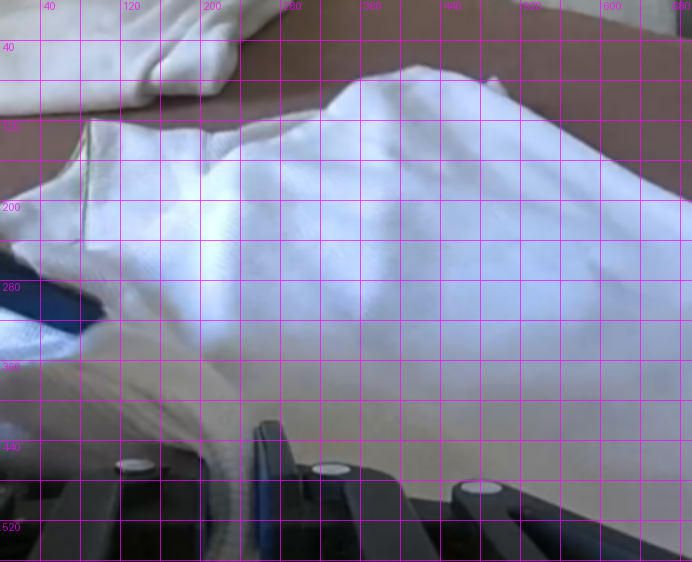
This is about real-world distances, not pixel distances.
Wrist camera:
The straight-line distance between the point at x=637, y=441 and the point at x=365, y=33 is 37.4 cm.
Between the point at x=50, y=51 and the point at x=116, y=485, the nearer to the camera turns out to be the point at x=116, y=485.
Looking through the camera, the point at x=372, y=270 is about 29.3 cm away.
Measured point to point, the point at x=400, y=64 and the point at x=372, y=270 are 22.9 cm apart.
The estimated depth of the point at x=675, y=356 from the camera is 27.2 cm.
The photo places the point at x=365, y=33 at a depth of 50.4 cm.
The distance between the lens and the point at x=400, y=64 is 46.6 cm.
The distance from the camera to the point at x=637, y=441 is 23.7 cm.
